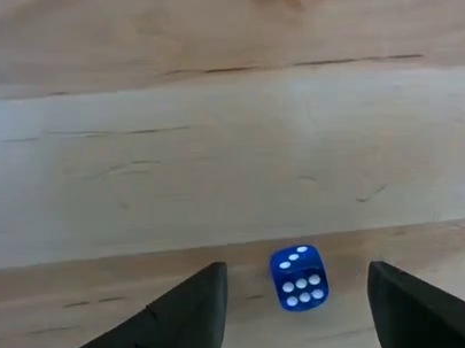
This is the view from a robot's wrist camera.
Q: How wide must the gripper open to fit around the small blue die (cm)? Reply in plain English.
A: From the image, the width of the small blue die is estimated at 1.4 cm.
Q: what is distance of the small blue die to the camera
Measure in cm. Reply in plain English.
A: The distance from the camera to the small blue die comes out to 10.1 cm.
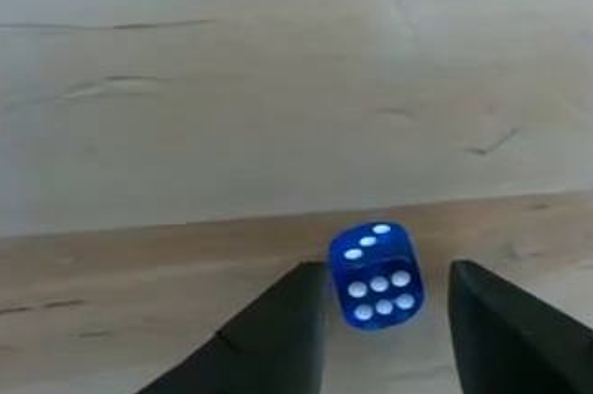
Q: what is distance of the small blue die to the camera
Measure in cm. Reply in plain English.
A: The distance from the camera to the small blue die comes out to 10.0 cm.
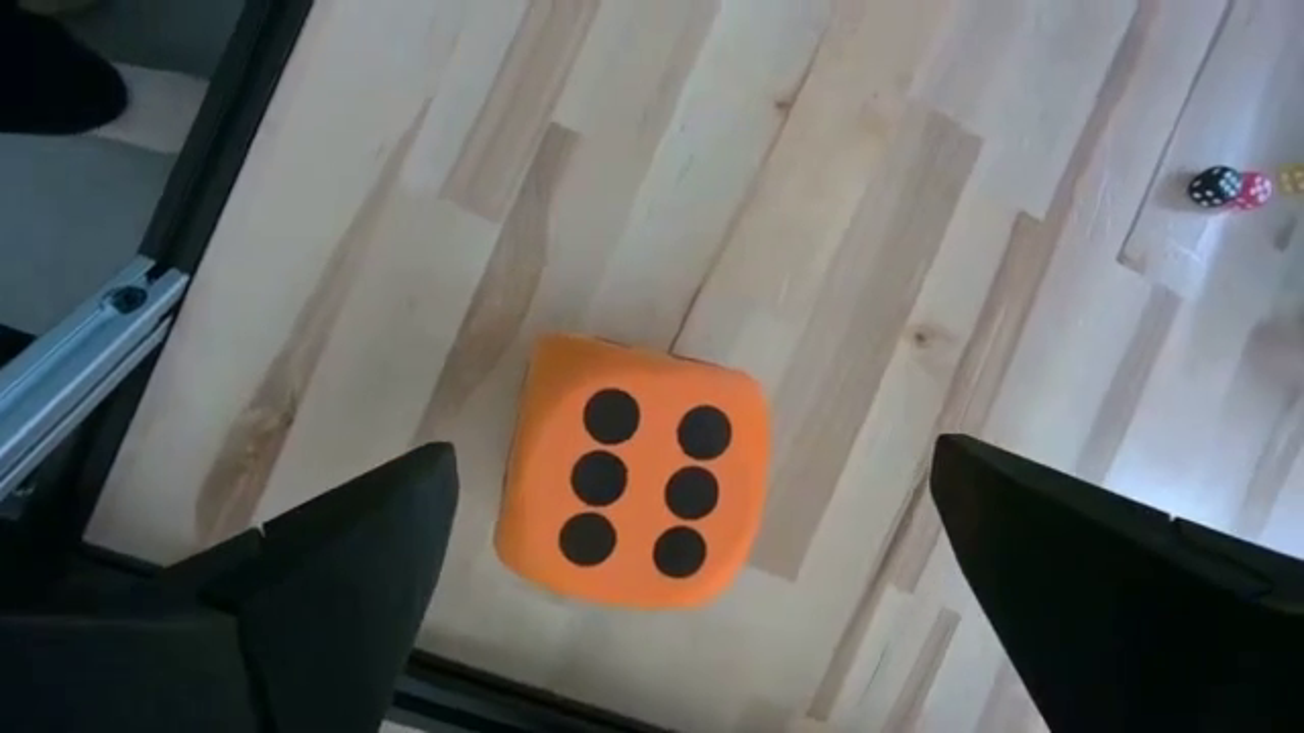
Q: what is distance of the orange die to the camera
Measure in cm. Reply in plain English.
A: The distance from the camera to the orange die comes out to 20.1 cm.
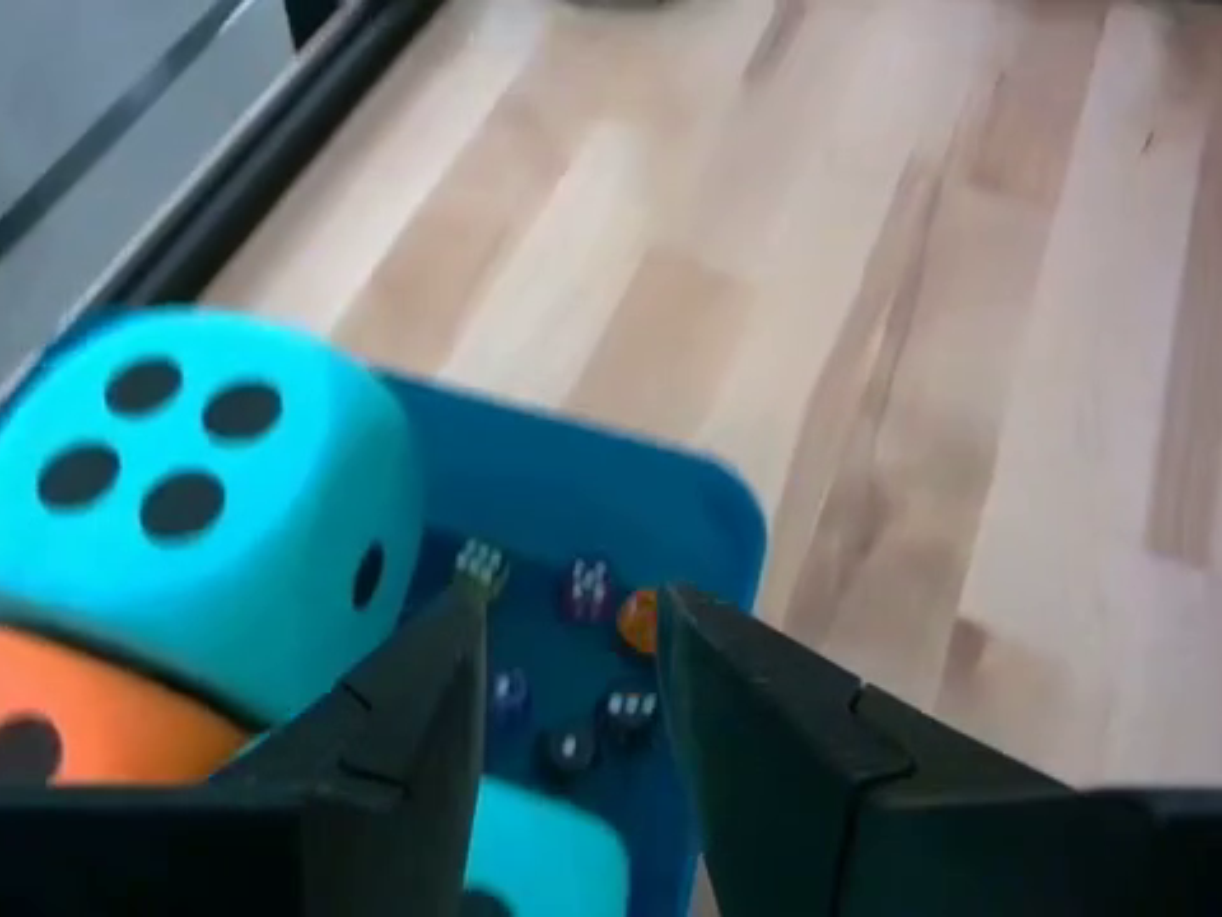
Q: what is distance of the big teal die seen at (x=192, y=518) to the camera
Measure in cm. Reply in plain English.
A: The distance from the camera to the big teal die seen at (x=192, y=518) comes out to 16.3 cm.
